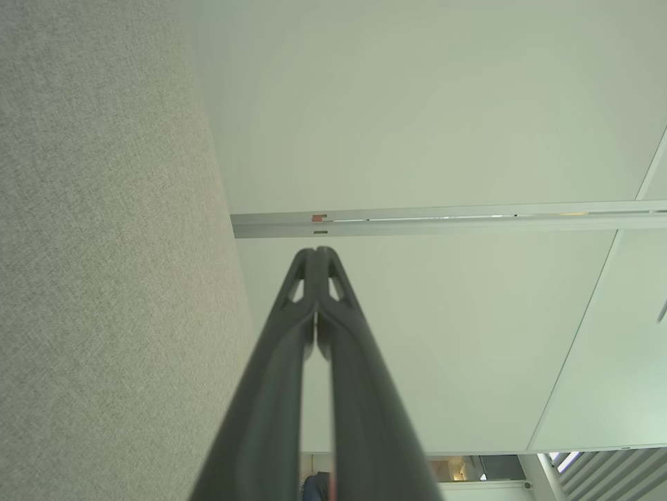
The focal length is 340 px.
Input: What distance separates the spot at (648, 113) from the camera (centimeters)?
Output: 67.4 cm
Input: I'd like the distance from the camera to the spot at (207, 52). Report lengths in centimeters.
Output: 61.9 cm
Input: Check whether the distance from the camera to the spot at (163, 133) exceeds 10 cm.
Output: yes
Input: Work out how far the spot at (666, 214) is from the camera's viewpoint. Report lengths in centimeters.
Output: 76.3 cm
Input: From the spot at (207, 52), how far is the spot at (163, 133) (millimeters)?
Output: 454 mm
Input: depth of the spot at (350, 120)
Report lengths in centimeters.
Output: 68.4 cm
